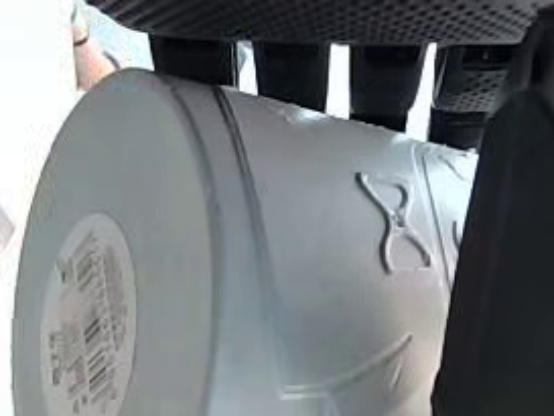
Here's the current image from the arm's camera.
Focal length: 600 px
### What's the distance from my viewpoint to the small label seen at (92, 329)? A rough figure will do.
9 centimeters

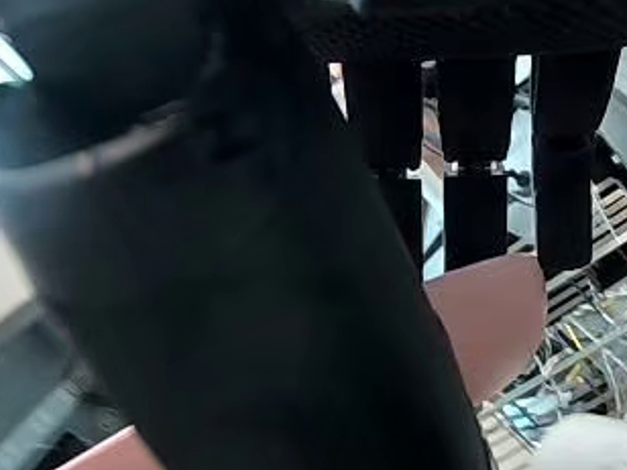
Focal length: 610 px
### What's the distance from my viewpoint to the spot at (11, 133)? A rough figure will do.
5 centimeters

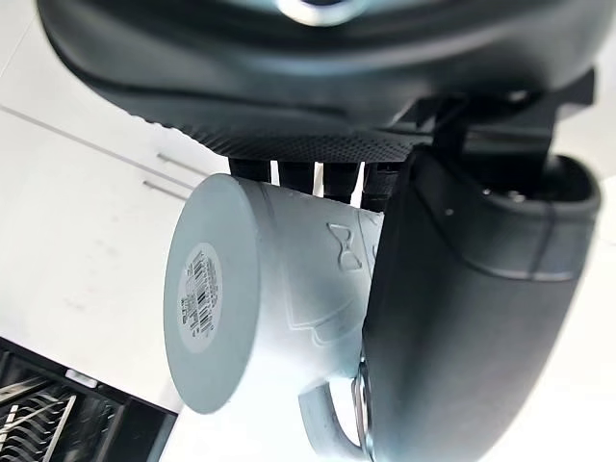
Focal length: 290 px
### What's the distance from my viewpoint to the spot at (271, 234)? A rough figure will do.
8 centimeters

